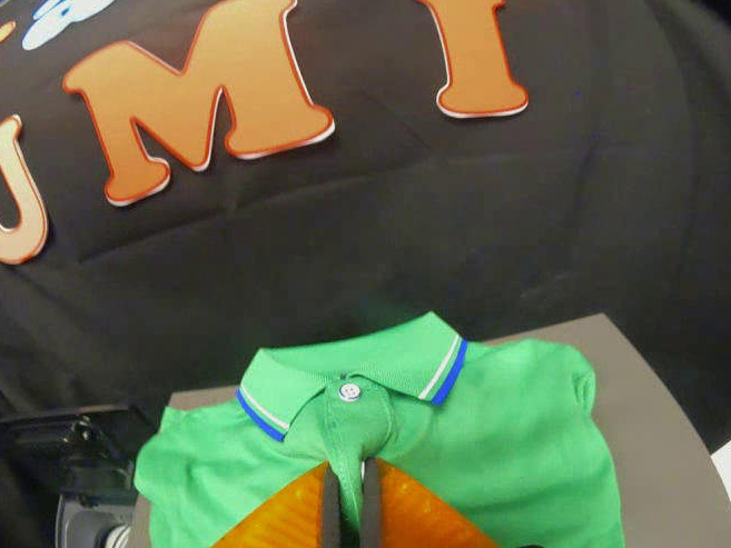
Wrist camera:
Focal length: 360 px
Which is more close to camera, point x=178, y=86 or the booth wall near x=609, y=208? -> Point x=178, y=86.
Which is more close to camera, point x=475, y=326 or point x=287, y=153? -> Point x=287, y=153.
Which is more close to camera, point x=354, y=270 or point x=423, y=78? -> Point x=423, y=78.
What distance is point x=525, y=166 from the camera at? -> 21.4 inches.
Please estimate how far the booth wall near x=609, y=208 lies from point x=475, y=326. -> 16.1 inches.
